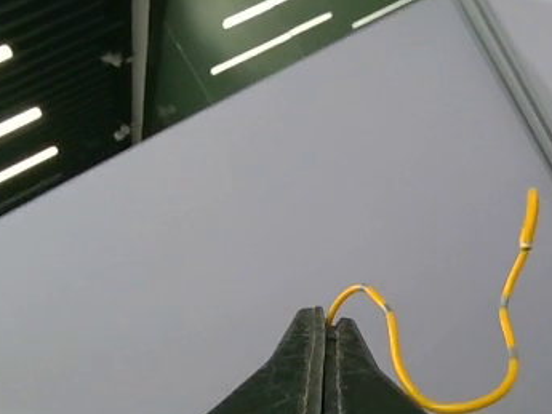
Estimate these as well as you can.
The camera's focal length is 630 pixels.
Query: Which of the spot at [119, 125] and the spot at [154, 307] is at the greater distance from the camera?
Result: the spot at [119, 125]
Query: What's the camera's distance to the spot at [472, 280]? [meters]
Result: 0.88 meters
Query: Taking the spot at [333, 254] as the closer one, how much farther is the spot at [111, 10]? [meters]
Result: 2.58 meters
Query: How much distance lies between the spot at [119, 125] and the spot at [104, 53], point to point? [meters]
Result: 1.04 meters
